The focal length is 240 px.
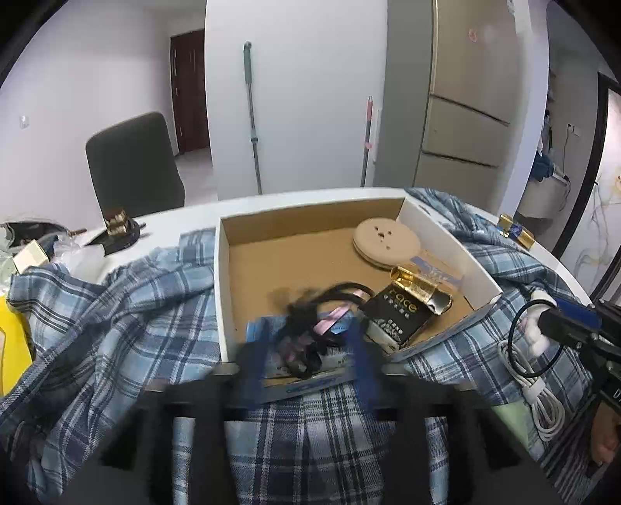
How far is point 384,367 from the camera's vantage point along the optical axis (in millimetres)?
84

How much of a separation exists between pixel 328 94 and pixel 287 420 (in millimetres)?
1335

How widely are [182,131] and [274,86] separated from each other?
299.6 centimetres

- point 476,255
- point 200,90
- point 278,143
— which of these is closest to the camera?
point 476,255

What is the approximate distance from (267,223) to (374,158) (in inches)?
50.27

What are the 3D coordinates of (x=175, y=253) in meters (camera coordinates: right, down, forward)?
(-0.157, -0.011, 0.247)

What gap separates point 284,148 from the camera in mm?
1197

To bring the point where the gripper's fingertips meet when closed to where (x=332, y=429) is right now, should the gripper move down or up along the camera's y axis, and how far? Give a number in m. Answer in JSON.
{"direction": "down", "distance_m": 0.075}

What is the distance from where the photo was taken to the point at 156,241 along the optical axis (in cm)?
28.9

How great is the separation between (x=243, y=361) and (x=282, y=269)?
15.7cm

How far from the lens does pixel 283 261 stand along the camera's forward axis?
0.818ft

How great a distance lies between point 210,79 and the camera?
866 mm

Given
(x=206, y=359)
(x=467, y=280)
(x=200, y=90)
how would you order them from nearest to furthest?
(x=206, y=359)
(x=467, y=280)
(x=200, y=90)

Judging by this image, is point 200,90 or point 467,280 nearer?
point 467,280

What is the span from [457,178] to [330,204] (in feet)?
3.149

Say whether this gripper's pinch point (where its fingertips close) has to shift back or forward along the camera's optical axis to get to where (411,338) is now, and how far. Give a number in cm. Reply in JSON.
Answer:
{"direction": "forward", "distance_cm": 3.8}

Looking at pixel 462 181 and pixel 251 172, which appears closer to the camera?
pixel 462 181

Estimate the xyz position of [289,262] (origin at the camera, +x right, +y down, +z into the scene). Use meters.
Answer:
(-0.022, 0.000, 0.249)

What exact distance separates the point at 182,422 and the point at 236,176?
4.338 feet

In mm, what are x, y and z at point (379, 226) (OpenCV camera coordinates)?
(83, -44, 278)

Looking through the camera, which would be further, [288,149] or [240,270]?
[288,149]

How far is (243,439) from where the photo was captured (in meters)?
0.122

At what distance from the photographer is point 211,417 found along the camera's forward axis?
0.179 feet

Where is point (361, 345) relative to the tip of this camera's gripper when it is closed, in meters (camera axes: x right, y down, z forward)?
(0.023, 0.002, -0.031)

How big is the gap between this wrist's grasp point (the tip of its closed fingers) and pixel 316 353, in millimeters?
25

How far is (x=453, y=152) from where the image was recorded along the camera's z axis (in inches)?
31.95

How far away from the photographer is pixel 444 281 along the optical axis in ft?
0.591
